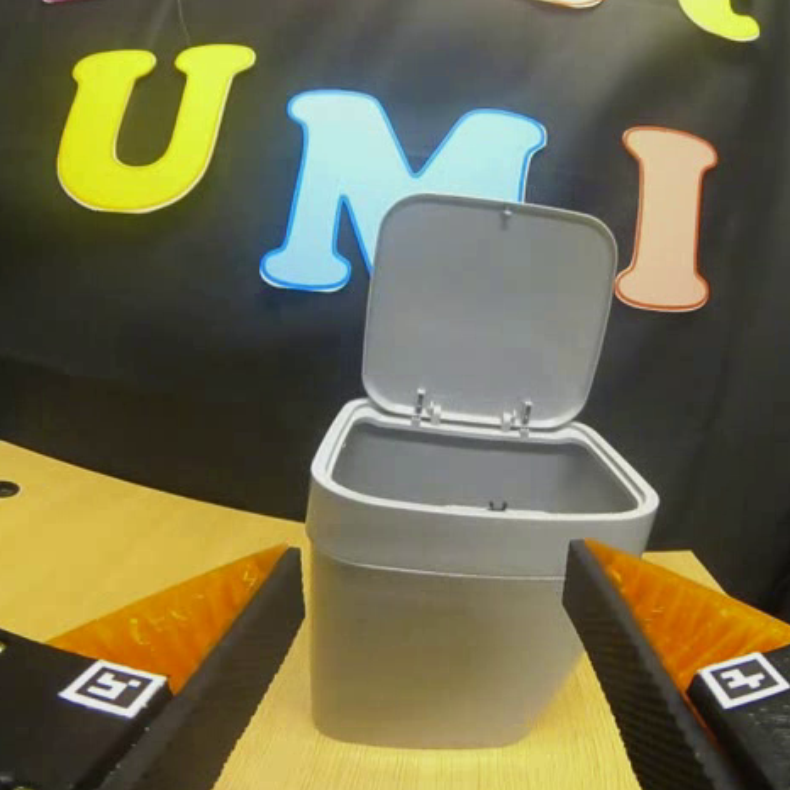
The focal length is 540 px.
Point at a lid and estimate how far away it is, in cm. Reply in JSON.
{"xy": [490, 295], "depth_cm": 41.7}
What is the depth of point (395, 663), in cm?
25.6
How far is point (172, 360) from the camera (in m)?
0.666
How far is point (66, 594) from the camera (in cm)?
36.9
